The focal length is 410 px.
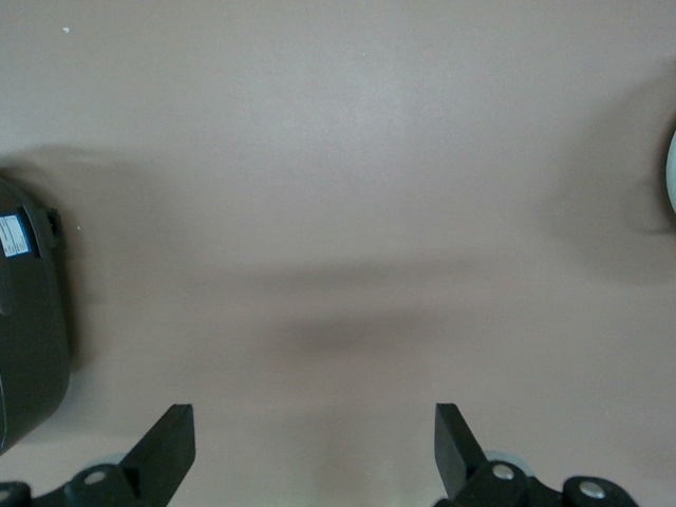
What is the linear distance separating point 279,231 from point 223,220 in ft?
0.251

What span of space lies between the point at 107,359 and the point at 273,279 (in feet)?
0.912

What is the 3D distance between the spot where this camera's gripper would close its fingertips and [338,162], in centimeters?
40.5

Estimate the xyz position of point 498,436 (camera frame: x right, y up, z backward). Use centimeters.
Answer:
(23.0, -26.2, -59.6)

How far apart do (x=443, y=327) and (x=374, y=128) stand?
11.13 inches

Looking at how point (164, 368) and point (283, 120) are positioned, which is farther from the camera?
point (164, 368)

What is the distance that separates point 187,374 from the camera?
1.948 feet

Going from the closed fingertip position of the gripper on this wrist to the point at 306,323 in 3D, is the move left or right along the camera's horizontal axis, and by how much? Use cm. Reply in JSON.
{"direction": "left", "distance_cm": 3.8}

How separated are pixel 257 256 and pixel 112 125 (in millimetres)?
250

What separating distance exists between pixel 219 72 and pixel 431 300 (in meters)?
0.403

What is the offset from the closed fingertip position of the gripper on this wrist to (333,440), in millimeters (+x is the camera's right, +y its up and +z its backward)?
(-2, -210, -443)

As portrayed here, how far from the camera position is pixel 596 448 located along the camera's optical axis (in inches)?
23.42

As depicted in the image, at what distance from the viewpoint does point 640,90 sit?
0.495 meters

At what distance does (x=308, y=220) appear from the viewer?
1.776ft

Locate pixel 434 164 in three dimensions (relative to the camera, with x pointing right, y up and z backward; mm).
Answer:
(119, 120, -521)

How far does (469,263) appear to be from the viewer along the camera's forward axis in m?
0.546

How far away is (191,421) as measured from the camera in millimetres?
172

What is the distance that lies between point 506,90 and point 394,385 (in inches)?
16.43

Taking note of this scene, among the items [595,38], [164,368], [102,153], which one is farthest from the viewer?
[164,368]

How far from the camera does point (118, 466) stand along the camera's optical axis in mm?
113

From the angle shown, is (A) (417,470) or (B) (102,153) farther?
(A) (417,470)

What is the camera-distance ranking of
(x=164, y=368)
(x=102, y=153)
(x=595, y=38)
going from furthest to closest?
1. (x=164, y=368)
2. (x=102, y=153)
3. (x=595, y=38)

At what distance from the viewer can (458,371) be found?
1.896 ft

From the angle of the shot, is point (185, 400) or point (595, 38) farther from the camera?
point (185, 400)

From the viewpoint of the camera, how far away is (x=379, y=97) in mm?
507

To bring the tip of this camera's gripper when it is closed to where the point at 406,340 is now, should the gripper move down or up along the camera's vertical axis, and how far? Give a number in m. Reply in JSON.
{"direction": "down", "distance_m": 0.053}

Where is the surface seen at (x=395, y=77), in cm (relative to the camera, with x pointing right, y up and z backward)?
(6.7, 22.2, -50.2)
